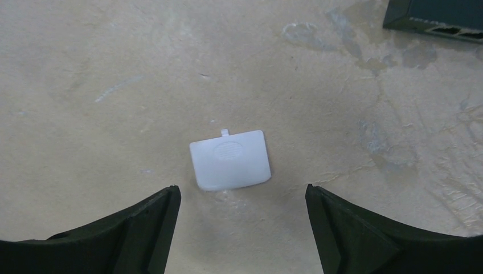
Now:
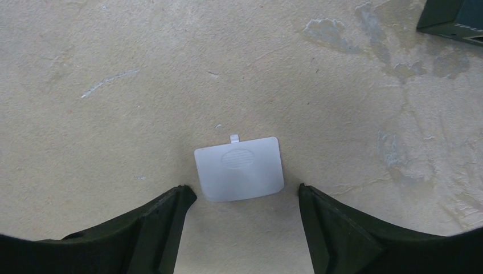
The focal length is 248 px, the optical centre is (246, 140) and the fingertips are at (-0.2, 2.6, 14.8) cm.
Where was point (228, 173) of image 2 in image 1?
[219, 164]
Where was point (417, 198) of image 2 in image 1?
[403, 184]
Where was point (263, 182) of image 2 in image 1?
[252, 171]
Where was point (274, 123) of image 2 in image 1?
[261, 117]
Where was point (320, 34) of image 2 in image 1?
[296, 36]
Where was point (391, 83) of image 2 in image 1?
[365, 76]
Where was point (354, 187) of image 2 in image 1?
[340, 175]
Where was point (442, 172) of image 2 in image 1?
[425, 157]
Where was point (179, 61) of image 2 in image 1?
[176, 67]
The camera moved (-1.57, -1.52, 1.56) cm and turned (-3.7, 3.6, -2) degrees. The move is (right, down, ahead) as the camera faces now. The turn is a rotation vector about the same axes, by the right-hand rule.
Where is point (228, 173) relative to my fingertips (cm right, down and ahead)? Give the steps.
Match in image 1: (219, 164)
Lens distortion: small
Without the rotation = (219, 164) rotated by (3.7, -3.6, 2) degrees = (203, 147)
Parallax in y = 147 - 173 = -26 px
Pixels from centre = 147 - 140 = 7 px
Depth = (focal length * move down - pixels from centre * move ahead) / parallax = (248 * (-1.52) - 7 * 1.56) / (-26) = (-376.96 - 10.92) / (-26) = -387.88 / (-26) = 14.9 cm
Right of the camera = (x - centre x) * depth / focal length = (228 - 246) * 14.9 / 248 = -1.1 cm
Down from the camera = (y - centre y) * depth / focal length = (173 - 140) * 14.9 / 248 = 2.0 cm
Offset = (right, down, depth) - fingertips = (-1.1, 2.0, 14.9) - (-0.2, 2.6, 14.8) = (-0.9, -0.6, 0.1) cm
Is that point where the fingertips would close? maybe
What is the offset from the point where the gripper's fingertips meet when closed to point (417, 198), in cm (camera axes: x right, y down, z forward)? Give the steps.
Match in image 1: (403, 184)
Lens distortion: small
Without the rotation = (403, 184) rotated by (3.7, -3.6, 2) degrees = (379, 171)
Parallax in x = 379 - 417 = -38 px
Pixels from centre = 379 - 246 = 133 px
Depth = (focal length * move right - pixels from centre * move ahead) / parallax = (248 * (-1.57) - 133 * 1.56) / (-38) = (-389.36 - 207.48) / (-38) = -596.84 / (-38) = 15.7 cm
Right of the camera ≈ 11.0 cm
Down from the camera ≈ 3.7 cm
Offset = (right, down, depth) - fingertips = (11.0, 3.7, 15.7) - (-0.2, 2.6, 14.8) = (11.2, 1.1, 0.9) cm
Is that point where the fingertips would close? no
